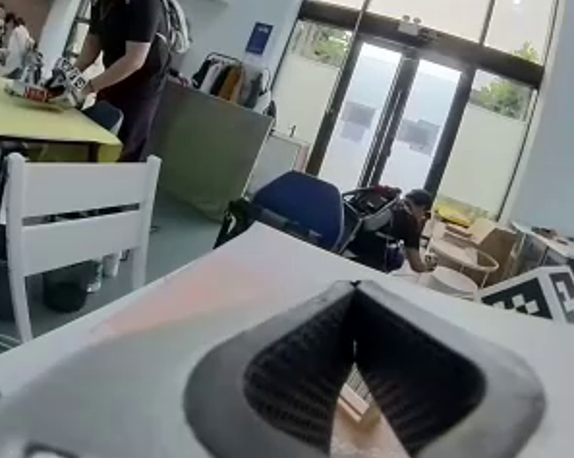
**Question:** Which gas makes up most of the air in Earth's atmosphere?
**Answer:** Nitrogen

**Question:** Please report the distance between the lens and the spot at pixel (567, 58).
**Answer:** around 2.08 m

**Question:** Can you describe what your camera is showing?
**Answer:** Your dark gripper fingers are over a pale table in a tilted view of a bright room with people, chairs, clothes on a rack and tall glass doors.

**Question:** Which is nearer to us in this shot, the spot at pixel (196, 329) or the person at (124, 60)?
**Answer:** the spot at pixel (196, 329)

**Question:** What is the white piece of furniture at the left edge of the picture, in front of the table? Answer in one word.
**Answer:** Chair

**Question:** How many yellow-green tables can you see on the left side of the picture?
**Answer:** There is one yellow-green table on the left.

